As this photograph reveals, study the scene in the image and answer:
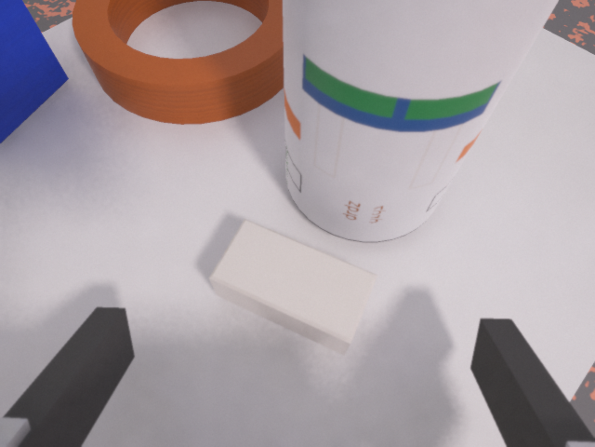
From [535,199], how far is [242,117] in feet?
0.44

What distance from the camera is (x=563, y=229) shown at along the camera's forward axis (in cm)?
17.2

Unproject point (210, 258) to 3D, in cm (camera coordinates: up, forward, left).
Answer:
(-1.4, 16.4, 3.4)

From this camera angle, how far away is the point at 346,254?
0.544 feet

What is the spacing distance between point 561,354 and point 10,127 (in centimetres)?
24.3

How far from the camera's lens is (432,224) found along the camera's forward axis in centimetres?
17.3

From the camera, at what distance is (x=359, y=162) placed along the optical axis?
12.2 cm

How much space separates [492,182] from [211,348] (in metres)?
0.14

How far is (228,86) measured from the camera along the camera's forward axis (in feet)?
0.60

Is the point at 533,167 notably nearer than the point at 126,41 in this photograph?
Yes

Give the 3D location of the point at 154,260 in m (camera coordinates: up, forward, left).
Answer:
(-0.014, 0.163, 0.055)

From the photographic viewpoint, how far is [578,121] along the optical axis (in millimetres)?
201

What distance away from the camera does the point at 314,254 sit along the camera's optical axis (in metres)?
0.14

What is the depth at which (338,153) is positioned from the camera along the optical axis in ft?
0.40

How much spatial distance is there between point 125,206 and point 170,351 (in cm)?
6.5

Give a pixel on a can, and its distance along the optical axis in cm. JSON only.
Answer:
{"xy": [392, 102], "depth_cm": 9.9}

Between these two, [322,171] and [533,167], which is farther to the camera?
[533,167]

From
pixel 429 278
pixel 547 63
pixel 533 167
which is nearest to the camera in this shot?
pixel 429 278
